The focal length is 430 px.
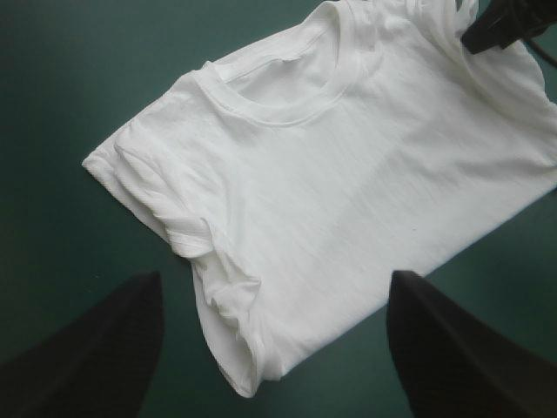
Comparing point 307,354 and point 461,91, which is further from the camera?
point 461,91

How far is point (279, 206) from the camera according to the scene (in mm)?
414

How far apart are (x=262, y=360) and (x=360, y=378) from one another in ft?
0.30

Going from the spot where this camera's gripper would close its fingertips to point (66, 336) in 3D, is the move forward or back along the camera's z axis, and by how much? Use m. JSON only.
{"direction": "back", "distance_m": 0.038}

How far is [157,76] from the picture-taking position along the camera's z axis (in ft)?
1.49

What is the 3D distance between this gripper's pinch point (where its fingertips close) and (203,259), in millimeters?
269

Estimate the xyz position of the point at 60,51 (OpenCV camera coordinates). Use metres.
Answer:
(-0.225, -0.143, 0.456)

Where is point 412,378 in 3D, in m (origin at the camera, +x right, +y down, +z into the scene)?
(0.032, 0.045, 0.103)

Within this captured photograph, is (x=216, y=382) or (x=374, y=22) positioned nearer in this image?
(x=216, y=382)

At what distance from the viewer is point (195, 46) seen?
18.46 inches

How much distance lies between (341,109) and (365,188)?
3.51 inches

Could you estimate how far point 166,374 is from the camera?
36.3 cm

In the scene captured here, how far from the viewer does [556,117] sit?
18.44 inches

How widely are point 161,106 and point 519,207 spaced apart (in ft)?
1.21

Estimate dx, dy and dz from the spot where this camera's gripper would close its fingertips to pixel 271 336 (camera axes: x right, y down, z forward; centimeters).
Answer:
(-0.5, 9.3, 24.0)

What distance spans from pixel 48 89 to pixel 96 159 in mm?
99

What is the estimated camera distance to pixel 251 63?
1.485 feet

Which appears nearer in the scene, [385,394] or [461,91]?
[385,394]

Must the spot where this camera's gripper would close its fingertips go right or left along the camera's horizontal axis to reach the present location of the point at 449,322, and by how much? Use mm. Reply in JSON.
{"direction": "right", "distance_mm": 34}

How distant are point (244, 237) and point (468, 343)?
1.071 ft

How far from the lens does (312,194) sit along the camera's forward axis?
0.42m

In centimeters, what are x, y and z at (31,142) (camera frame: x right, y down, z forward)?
(-23.6, -4.4, 42.2)

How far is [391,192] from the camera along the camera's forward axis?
16.82 inches

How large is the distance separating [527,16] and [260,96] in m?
0.26

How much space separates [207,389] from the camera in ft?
1.19
